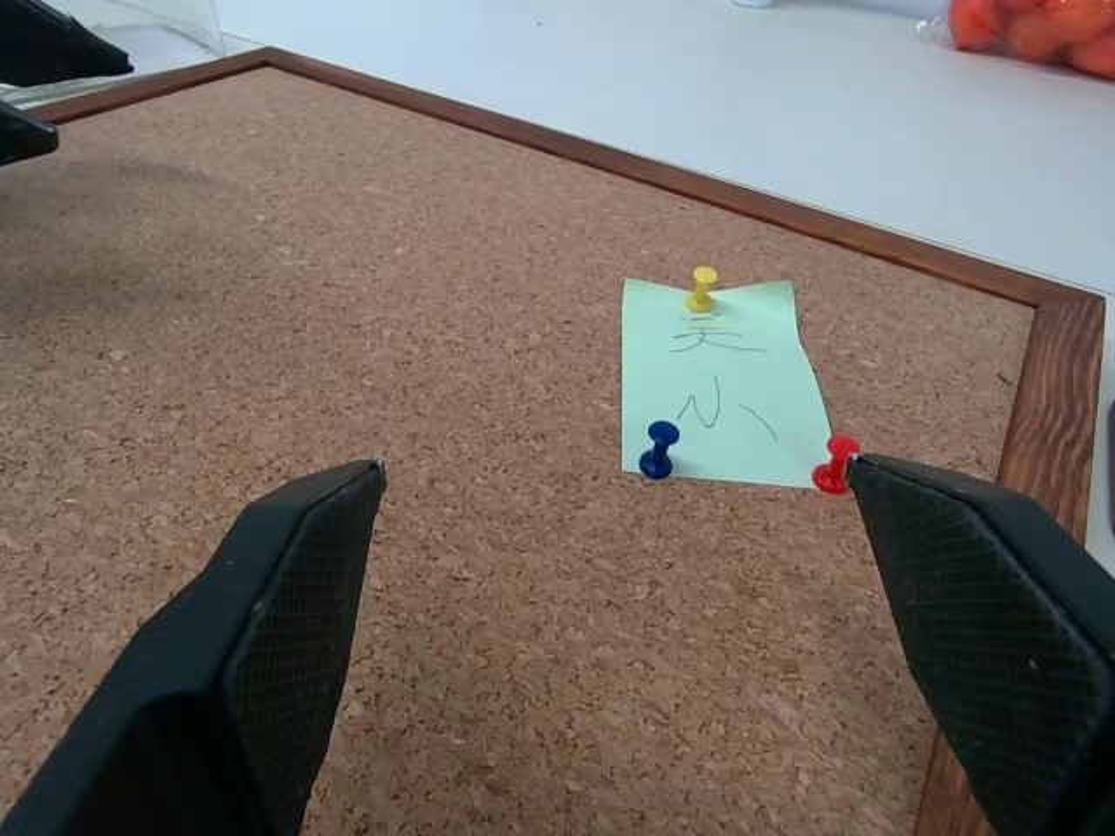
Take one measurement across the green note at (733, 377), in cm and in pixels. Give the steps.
Physical span ≈ 5.2 cm
Edges: (621, 377), (816, 377)
Apparent span = 816 - 621 = 195 px
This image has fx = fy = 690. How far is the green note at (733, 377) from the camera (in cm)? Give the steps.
Depth = focal length × physical span / apparent span = 690 × 5.2 / 195 = 18.4 cm
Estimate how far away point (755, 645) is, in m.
0.129
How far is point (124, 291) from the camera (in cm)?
19.2
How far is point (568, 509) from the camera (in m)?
0.146
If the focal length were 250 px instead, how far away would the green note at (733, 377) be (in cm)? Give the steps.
Depth = focal length × physical span / apparent span = 250 × 5.2 / 195 = 6.7 cm
